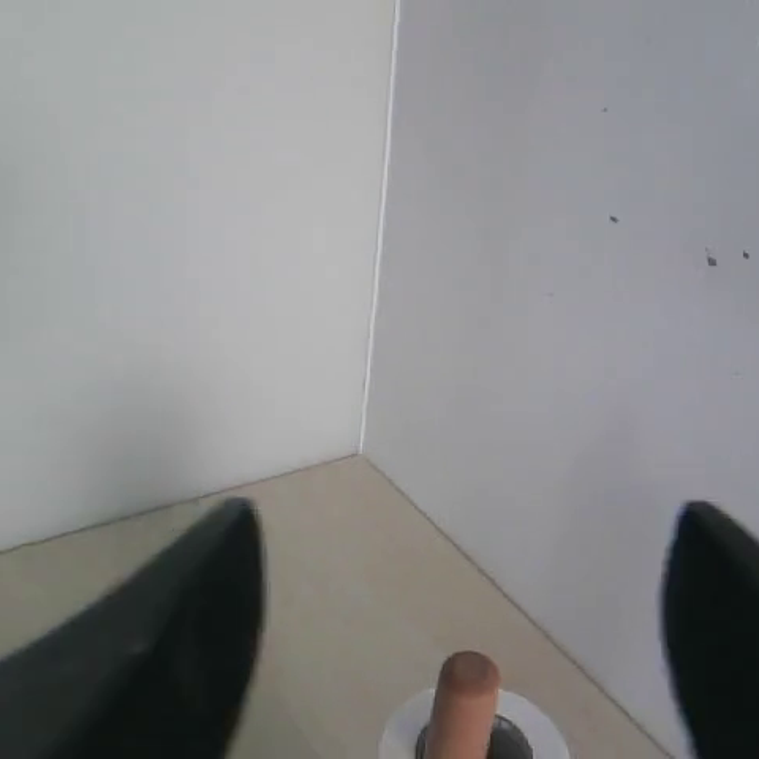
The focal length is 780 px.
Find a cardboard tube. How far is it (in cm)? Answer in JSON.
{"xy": [465, 702], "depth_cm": 28.6}
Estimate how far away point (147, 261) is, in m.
0.680
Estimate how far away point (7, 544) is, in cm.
70.1
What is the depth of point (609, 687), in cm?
66.6
